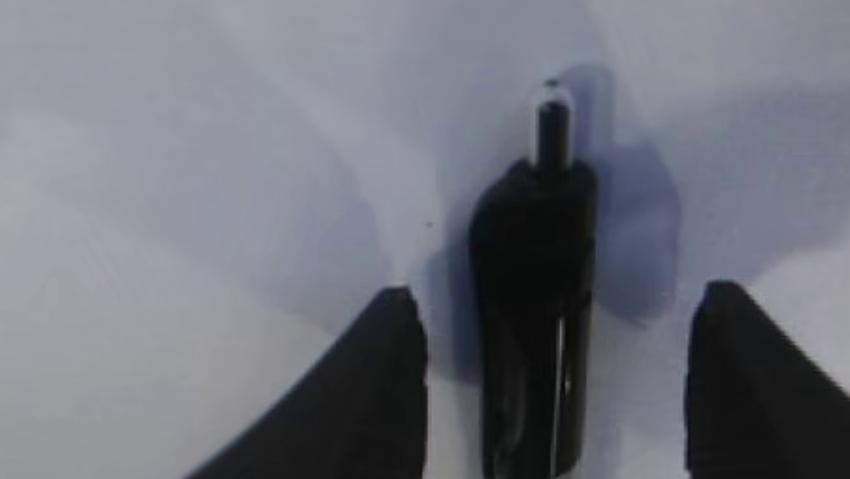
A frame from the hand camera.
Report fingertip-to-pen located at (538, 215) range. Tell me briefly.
roughly 16 mm
